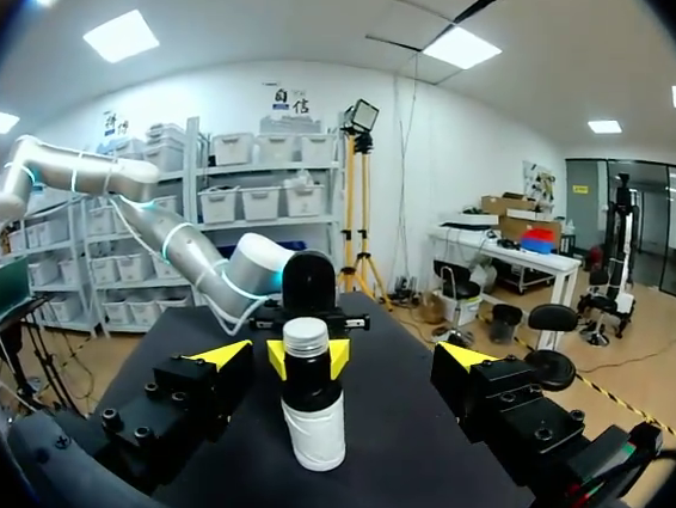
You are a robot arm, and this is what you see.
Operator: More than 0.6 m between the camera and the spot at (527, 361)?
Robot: Yes
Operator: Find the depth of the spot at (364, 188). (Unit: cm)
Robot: 209.6
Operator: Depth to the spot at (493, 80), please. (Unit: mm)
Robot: 1982
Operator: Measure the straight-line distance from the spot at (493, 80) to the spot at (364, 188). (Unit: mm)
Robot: 2143
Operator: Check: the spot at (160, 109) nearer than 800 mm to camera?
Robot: No
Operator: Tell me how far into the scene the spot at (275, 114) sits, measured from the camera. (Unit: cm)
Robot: 211.4
